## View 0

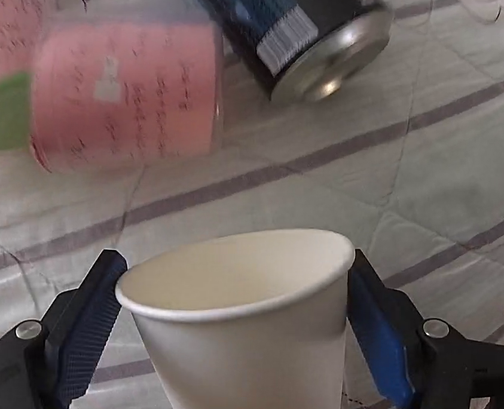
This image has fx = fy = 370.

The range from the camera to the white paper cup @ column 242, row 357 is 81 mm.
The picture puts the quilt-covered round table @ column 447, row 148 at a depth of 167 mm.
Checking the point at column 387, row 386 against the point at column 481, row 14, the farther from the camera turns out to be the point at column 481, row 14.
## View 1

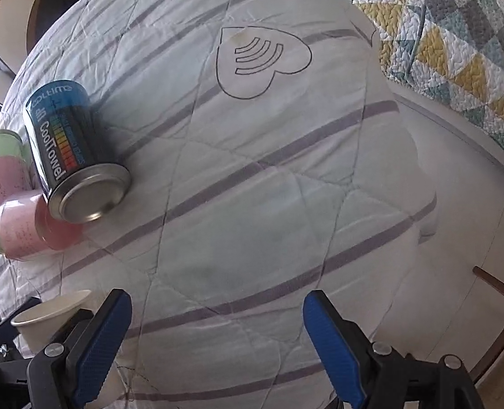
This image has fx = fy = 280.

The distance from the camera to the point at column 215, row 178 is 167 mm.
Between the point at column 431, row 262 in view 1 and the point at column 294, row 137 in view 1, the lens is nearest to the point at column 294, row 137 in view 1.
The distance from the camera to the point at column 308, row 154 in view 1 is 150 mm.
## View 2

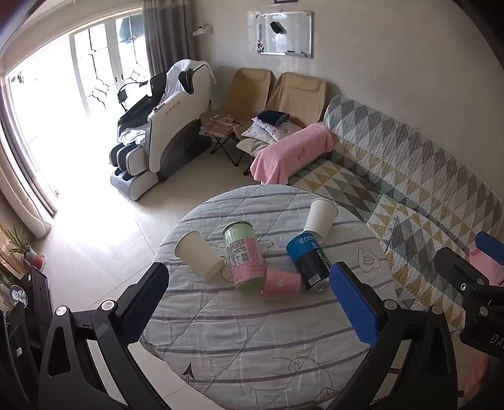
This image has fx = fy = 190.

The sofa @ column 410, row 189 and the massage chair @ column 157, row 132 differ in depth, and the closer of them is the sofa.
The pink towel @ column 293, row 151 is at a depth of 1000 mm.
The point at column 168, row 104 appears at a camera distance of 1380 mm.
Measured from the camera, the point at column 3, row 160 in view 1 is 197 mm away.
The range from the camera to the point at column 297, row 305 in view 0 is 83 mm.
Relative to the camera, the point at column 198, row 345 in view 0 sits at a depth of 81 mm.
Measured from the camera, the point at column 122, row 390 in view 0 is 153 mm away.
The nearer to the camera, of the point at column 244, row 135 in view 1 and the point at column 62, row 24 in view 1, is the point at column 244, row 135 in view 1.
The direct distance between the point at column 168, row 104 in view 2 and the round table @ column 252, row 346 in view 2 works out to 1712 mm.
